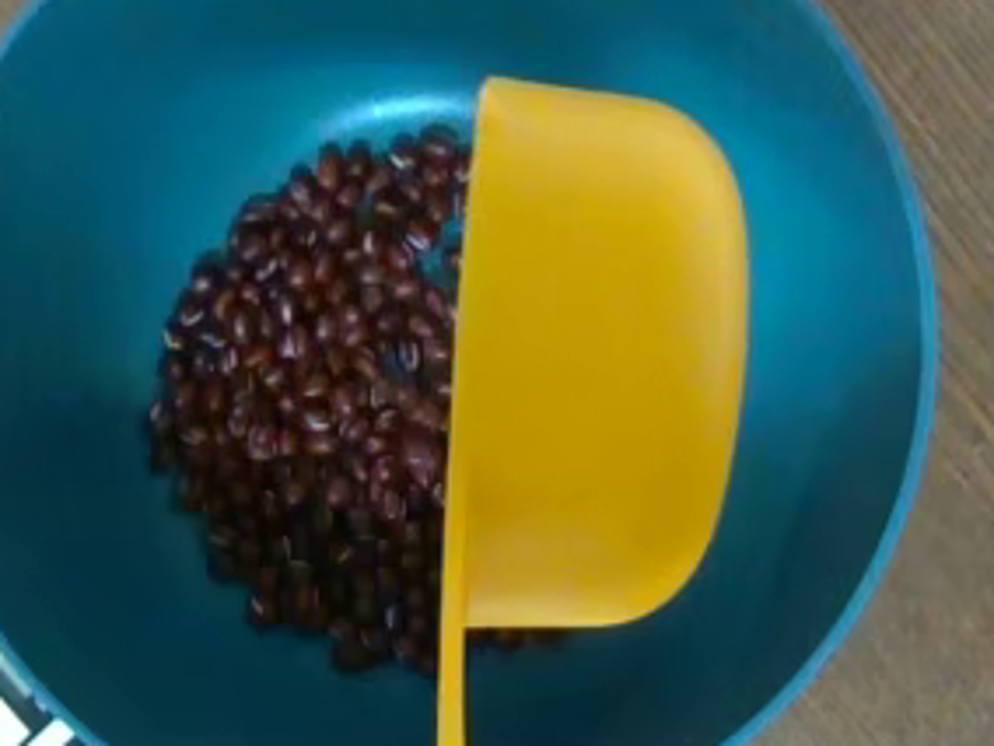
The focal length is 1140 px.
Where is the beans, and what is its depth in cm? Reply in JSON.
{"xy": [295, 404], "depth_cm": 24.2}
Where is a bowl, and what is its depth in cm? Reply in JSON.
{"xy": [36, 215], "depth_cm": 20.5}
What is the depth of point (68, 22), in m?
0.190
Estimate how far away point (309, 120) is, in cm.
24.1
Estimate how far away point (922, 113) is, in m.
0.285
